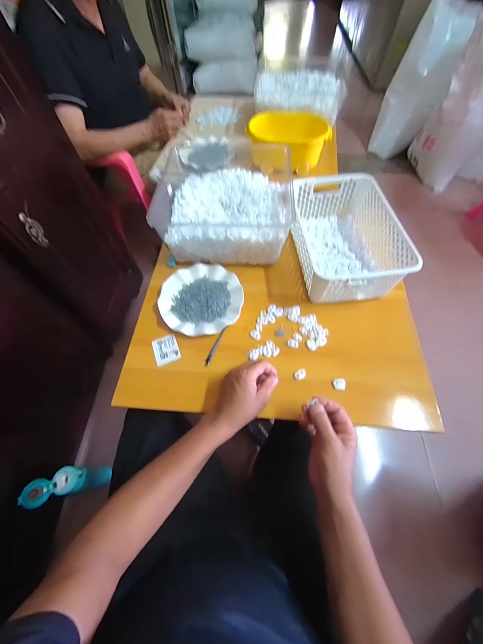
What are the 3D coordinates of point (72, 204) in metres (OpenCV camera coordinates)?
(-0.497, -0.345, 0.752)

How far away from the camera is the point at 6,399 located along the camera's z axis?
0.72 meters

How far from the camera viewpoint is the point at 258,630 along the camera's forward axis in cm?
25.7

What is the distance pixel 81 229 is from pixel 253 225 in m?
0.58

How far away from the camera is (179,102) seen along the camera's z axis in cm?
92.2

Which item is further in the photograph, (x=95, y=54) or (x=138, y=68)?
(x=138, y=68)

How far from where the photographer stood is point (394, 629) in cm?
28.8

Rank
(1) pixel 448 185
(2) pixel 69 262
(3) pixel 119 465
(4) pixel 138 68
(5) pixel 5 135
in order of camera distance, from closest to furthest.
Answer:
(3) pixel 119 465
(5) pixel 5 135
(2) pixel 69 262
(4) pixel 138 68
(1) pixel 448 185

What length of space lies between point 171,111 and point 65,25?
0.32m

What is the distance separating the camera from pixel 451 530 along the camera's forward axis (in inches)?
30.56

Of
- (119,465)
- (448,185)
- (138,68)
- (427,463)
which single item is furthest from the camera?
(448,185)

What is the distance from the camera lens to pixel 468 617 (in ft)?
2.06

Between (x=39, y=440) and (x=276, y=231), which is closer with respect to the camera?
(x=276, y=231)

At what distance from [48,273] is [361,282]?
0.80m

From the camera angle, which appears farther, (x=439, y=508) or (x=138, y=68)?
(x=138, y=68)

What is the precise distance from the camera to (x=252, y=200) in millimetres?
629

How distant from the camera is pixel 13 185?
1.858ft

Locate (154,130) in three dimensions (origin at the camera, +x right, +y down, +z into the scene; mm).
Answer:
(-296, -656, 875)

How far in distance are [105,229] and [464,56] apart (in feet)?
5.95

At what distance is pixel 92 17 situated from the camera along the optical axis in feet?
2.59

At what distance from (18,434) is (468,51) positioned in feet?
7.77

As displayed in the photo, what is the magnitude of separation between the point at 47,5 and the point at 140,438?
1140 mm

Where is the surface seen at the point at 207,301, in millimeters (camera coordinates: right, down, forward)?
(-73, -44, 559)
